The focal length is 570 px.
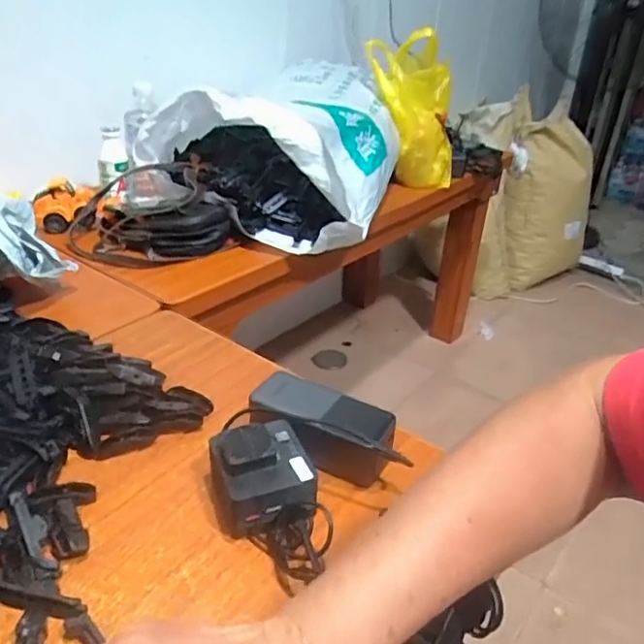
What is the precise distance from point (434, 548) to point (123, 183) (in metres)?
0.944

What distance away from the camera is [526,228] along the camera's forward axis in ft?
7.435

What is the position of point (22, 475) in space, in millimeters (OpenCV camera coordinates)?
(-251, 129, 481)

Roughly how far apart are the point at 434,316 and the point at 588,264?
1006 millimetres

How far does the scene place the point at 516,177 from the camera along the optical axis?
6.838 feet

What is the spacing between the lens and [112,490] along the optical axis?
48.7cm

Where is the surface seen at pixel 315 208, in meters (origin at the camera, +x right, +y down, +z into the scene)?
(-0.011, -0.196, 0.988)

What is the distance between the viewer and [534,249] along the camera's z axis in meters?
2.226

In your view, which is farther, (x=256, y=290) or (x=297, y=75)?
(x=297, y=75)

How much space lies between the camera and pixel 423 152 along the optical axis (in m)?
1.278

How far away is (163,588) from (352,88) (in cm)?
110.6

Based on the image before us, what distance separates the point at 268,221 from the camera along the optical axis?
0.984m

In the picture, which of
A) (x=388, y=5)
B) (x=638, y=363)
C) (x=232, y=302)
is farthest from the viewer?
(x=388, y=5)

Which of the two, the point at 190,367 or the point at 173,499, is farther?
the point at 190,367

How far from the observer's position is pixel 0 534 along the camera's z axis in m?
0.419

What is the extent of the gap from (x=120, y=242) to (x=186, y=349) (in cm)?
30.3

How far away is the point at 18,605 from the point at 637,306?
2354 mm

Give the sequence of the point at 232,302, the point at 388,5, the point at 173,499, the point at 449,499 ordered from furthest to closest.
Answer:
the point at 388,5, the point at 232,302, the point at 173,499, the point at 449,499

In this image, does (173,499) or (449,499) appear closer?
(449,499)

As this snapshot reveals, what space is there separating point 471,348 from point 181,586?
1546mm

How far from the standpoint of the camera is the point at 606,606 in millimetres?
1050

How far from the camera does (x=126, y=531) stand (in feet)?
1.491

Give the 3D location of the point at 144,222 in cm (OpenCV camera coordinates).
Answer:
(-27.8, -15.6, 89.7)
